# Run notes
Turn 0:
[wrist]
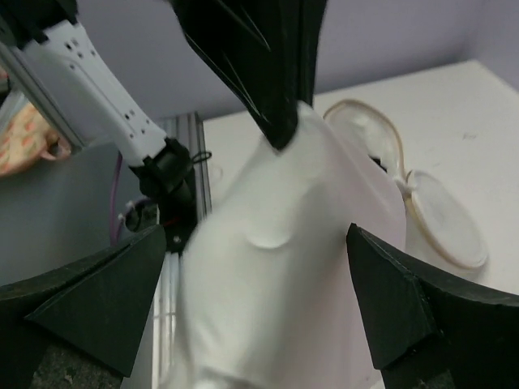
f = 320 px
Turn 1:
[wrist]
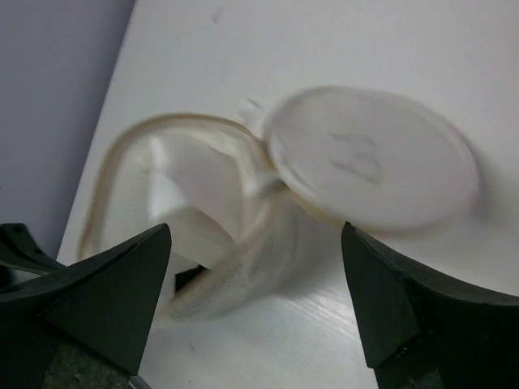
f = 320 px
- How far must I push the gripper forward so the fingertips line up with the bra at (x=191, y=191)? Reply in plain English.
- Close to 5.5 cm.
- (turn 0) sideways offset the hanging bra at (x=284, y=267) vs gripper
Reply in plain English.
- Something like 1.3 cm to the right.
